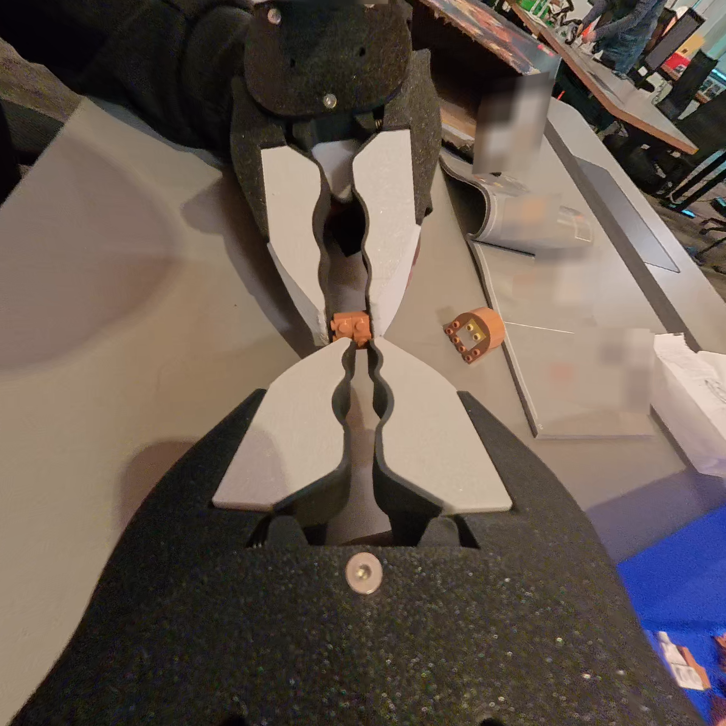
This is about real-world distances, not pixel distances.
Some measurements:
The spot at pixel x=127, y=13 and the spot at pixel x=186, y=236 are 14 centimetres apart.
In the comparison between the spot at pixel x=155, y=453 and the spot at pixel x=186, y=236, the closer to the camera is the spot at pixel x=155, y=453.
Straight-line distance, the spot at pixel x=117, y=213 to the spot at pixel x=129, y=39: 11 centimetres.
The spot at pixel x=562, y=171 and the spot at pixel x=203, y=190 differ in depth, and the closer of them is the spot at pixel x=203, y=190.
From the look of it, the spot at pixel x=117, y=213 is 18 centimetres from the camera.
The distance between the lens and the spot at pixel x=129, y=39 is 19 centimetres.
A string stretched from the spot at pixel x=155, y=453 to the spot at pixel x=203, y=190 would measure 18 centimetres.
